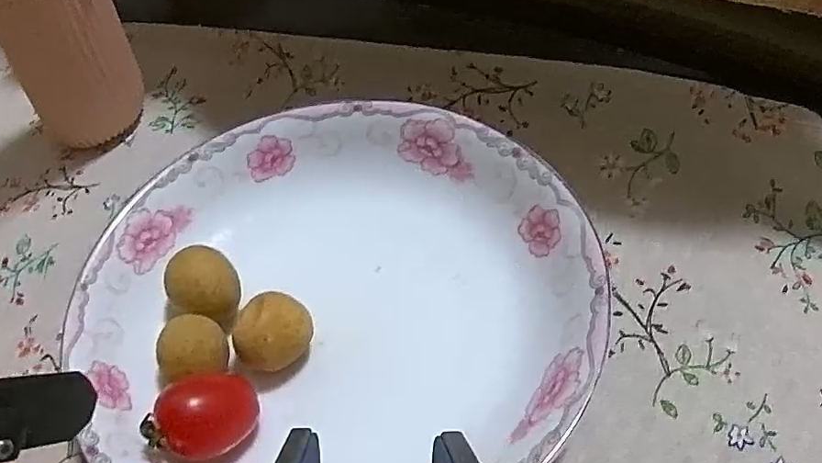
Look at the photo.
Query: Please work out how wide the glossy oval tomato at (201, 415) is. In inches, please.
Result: About 1.4 in
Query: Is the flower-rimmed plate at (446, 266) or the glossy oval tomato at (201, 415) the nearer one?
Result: The glossy oval tomato
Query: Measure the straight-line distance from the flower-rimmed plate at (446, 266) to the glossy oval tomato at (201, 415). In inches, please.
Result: About 4.0 in
